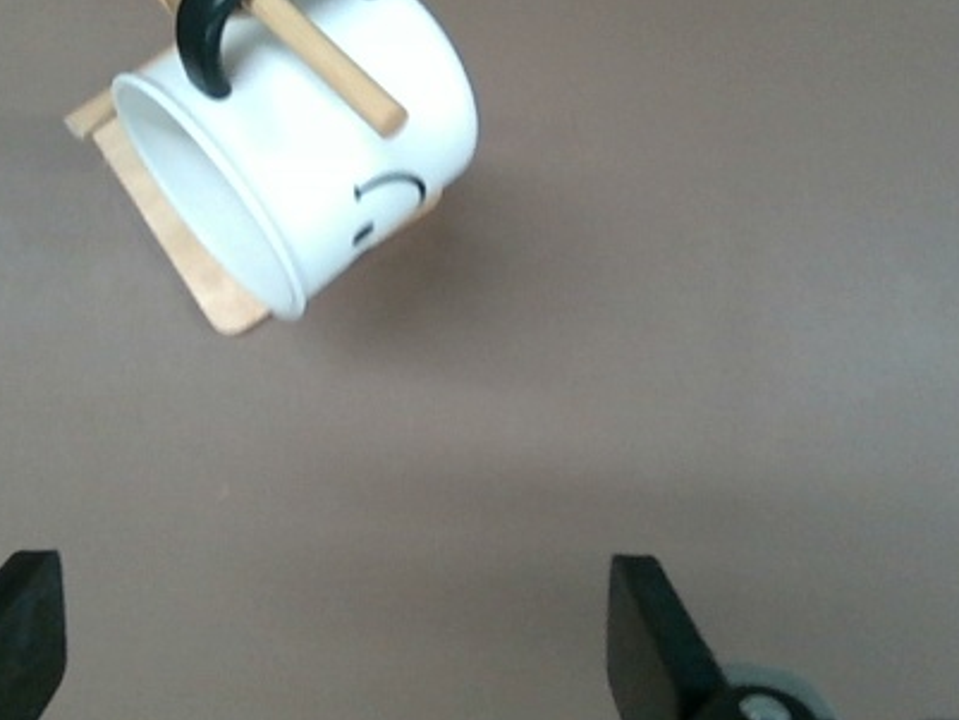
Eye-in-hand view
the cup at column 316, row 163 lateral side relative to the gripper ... Left.
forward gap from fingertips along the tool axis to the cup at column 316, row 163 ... 11.3 cm.
